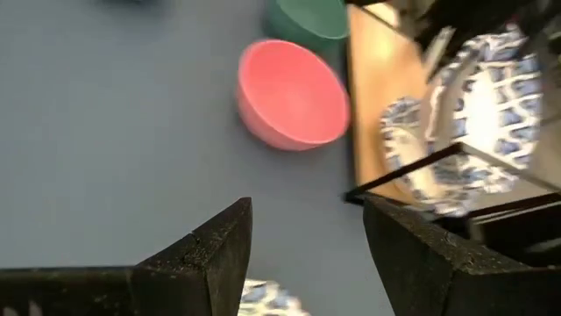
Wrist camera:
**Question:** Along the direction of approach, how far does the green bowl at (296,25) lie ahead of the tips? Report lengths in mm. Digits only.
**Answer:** 364

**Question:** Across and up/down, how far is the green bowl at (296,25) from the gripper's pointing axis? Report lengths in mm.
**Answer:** right by 8; up by 99

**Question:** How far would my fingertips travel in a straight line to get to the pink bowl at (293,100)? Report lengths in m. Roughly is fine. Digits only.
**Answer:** 0.33

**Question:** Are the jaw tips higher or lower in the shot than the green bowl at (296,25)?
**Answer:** lower

